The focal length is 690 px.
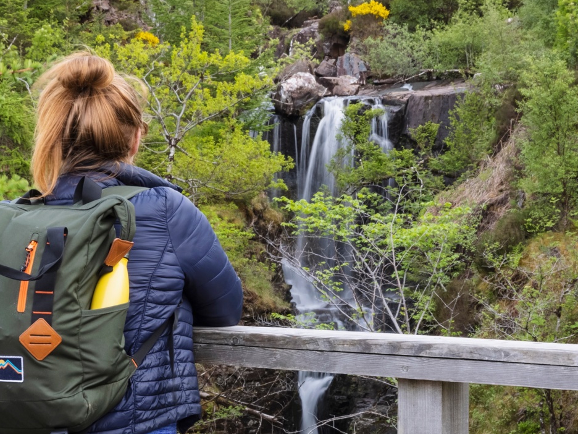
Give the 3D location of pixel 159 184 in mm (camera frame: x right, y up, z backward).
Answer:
(-322, 80, -1684)

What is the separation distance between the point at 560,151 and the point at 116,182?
11082 millimetres

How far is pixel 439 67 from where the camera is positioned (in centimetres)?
2090

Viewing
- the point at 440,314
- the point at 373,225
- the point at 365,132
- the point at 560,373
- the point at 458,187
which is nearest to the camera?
the point at 560,373

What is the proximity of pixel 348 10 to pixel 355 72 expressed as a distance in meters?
4.41

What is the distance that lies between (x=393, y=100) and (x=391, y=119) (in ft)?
2.24

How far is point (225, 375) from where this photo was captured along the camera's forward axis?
37.1 feet

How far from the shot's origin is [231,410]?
33.6ft

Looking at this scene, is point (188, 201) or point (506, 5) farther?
point (506, 5)

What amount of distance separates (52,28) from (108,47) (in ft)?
15.5

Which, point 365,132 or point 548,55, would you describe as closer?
point 548,55

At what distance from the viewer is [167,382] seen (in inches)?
62.0

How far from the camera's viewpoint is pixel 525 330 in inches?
338

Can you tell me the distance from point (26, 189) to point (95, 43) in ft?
49.3

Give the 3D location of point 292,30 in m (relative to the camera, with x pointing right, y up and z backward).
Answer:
(0.14, 8.03, -29.50)

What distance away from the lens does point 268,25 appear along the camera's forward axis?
2643 cm

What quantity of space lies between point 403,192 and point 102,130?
47.6 feet

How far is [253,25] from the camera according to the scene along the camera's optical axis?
73.2 feet

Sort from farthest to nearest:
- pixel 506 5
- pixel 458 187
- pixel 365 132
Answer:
pixel 506 5
pixel 365 132
pixel 458 187

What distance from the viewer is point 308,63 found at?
930 inches

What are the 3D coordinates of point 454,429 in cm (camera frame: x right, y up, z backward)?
(41, -53, -172)

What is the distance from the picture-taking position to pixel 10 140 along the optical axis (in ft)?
44.5

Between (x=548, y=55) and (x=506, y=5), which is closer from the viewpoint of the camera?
(x=548, y=55)
